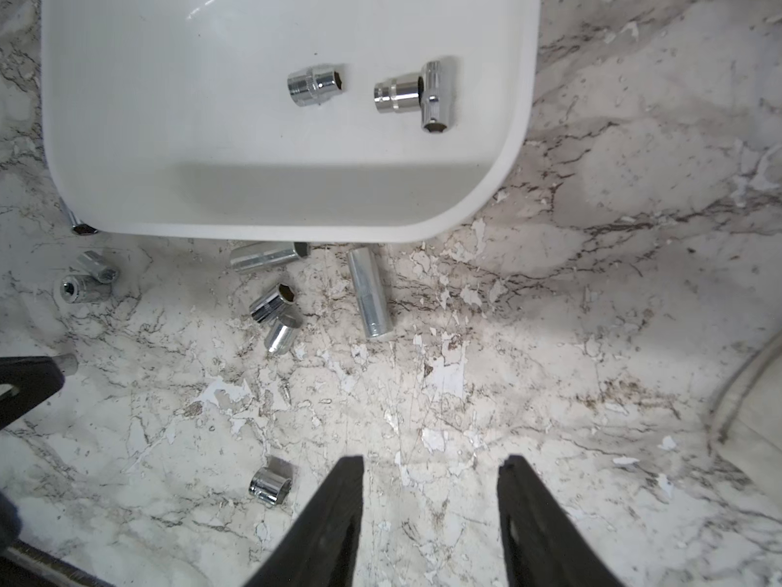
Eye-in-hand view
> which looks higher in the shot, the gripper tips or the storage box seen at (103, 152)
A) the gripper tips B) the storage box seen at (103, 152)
B
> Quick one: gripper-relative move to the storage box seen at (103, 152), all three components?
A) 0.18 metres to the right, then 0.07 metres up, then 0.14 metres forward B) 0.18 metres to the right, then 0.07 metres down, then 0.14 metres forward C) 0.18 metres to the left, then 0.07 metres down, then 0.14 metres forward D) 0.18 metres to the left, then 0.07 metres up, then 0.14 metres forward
D
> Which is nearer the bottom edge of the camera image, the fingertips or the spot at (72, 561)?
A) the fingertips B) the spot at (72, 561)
B
